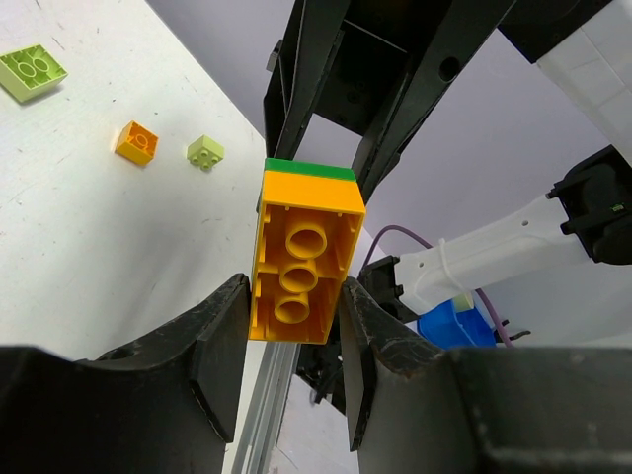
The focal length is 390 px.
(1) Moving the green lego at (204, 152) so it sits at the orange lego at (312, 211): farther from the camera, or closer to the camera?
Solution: Closer.
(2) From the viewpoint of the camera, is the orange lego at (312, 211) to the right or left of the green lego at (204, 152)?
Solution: Right.
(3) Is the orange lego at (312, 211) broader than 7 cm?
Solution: No.
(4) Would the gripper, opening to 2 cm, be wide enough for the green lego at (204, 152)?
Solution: No.
